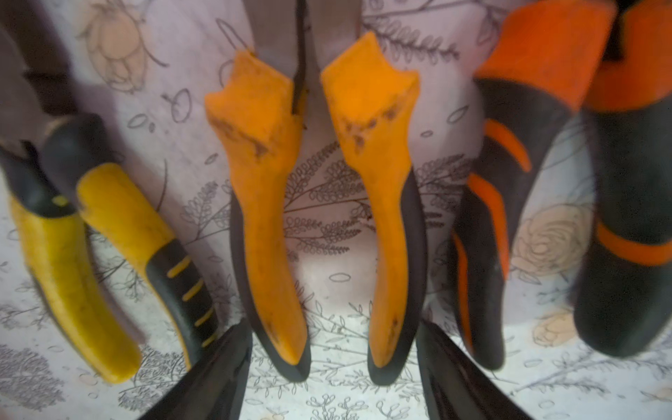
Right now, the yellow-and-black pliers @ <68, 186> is 97 mm from the gripper tips.
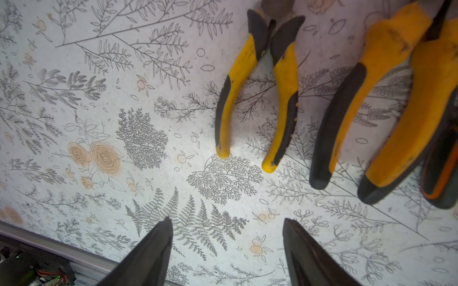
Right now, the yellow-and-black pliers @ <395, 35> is 131 mm from the gripper tips.
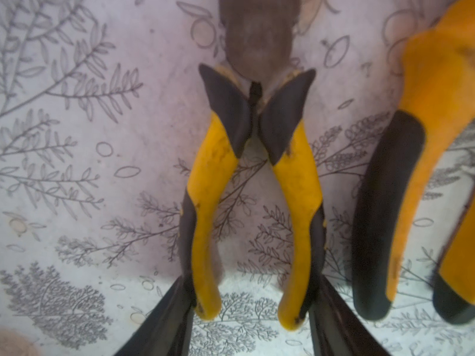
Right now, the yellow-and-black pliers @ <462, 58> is 103 mm from the gripper tips.
